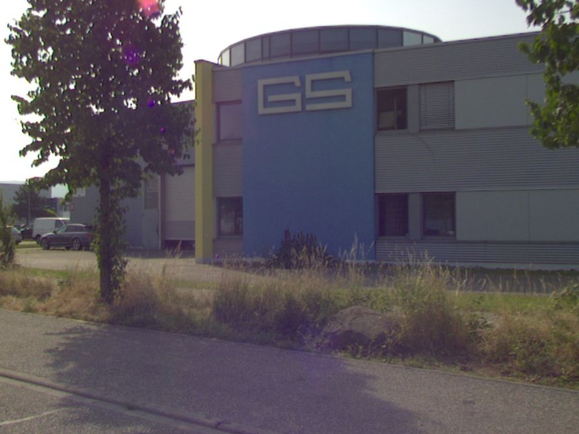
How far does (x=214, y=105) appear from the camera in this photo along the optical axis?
24.5m

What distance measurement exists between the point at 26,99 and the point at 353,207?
13.3 metres

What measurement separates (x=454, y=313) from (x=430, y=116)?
596 inches

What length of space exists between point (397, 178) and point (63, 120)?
45.9 ft

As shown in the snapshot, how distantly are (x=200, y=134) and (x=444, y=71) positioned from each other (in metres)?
12.8

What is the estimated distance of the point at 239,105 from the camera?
80.1 ft

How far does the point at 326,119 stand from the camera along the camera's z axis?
23.2m

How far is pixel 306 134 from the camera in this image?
2338 cm

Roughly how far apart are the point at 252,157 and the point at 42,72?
14048 millimetres

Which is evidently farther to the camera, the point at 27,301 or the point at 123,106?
the point at 27,301

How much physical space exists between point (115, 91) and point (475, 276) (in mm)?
12126

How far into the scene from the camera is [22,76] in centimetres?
1090

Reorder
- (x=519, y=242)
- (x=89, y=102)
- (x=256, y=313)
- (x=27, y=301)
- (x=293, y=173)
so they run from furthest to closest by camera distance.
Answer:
(x=293, y=173), (x=519, y=242), (x=27, y=301), (x=89, y=102), (x=256, y=313)

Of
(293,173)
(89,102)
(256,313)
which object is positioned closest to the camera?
(256,313)

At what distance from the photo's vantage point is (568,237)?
21.1 m

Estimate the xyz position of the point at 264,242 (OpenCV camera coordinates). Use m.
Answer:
(-0.89, 0.84, 23.82)

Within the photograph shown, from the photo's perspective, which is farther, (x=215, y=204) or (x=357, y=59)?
(x=215, y=204)

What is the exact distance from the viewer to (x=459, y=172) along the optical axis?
2202cm

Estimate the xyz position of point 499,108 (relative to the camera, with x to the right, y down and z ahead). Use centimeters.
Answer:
(616, -316, 2171)

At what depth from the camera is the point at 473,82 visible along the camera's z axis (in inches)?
863

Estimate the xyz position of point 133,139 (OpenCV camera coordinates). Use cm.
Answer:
(-237, -115, 1027)

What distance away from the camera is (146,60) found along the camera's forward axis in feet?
33.0

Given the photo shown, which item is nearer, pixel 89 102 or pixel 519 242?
pixel 89 102
